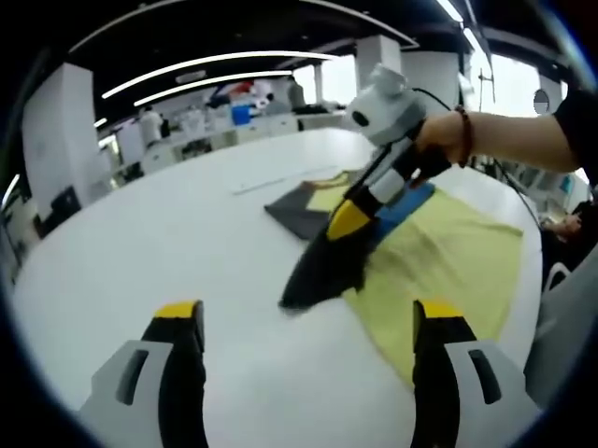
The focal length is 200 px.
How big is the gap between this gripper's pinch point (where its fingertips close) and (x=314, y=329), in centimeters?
6.7

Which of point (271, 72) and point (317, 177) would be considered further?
point (271, 72)

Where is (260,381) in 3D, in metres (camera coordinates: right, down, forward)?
(-0.038, 0.135, 0.121)

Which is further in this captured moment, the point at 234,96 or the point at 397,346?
the point at 234,96

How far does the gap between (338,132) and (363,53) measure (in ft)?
13.21

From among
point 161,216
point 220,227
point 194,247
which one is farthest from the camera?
point 161,216

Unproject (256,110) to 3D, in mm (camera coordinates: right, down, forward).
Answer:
(-1423, -3108, 4949)

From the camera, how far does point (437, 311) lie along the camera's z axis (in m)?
0.08

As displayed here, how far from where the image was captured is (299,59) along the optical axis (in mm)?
4847

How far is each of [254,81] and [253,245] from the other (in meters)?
6.89

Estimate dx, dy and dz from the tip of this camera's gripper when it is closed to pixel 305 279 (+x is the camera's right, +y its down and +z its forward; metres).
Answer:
(0.001, 0.010, 0.069)

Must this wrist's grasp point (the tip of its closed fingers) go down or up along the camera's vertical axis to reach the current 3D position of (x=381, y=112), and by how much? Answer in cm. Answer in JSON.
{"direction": "up", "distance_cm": 15.8}

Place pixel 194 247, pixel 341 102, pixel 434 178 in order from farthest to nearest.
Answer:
1. pixel 341 102
2. pixel 434 178
3. pixel 194 247

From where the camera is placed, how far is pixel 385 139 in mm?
198

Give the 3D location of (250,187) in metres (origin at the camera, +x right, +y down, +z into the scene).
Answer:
(-0.129, -0.075, 0.448)

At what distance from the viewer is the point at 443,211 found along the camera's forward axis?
31.0cm

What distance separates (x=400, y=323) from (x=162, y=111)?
726.3 cm

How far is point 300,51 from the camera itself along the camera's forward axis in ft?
13.12

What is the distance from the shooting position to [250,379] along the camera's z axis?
0.402ft

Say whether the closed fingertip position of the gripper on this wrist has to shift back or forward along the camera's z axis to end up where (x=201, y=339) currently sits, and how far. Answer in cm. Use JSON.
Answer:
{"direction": "back", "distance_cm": 4.8}

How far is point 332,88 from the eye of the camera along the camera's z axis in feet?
16.29

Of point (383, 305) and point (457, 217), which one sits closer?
point (383, 305)

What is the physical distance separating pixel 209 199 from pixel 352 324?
0.39m

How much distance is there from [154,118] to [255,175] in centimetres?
419.4

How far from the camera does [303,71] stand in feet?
17.04

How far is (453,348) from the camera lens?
51 mm

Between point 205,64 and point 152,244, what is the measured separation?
6.21 m
